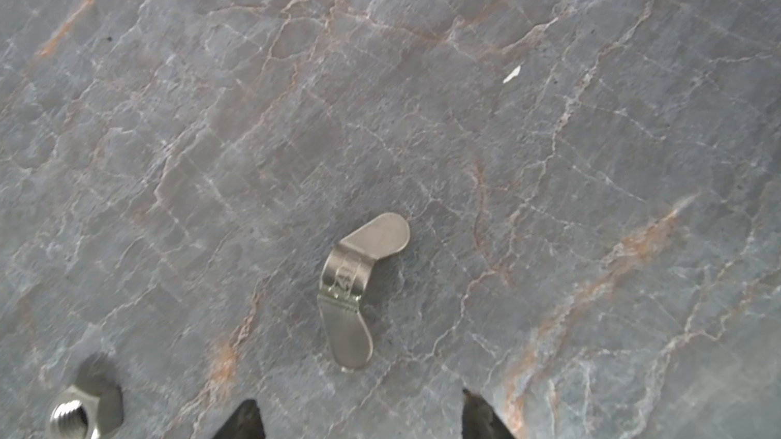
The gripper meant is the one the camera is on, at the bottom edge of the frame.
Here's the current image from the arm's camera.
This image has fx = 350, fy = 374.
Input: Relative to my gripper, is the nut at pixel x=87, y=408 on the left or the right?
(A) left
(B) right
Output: (A)
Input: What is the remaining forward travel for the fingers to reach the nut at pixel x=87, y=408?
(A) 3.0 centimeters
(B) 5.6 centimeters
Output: (A)
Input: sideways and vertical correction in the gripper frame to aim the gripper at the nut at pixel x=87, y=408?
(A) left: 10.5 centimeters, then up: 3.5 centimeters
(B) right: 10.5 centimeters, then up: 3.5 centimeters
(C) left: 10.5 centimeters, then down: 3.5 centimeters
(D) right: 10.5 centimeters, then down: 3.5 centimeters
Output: (C)
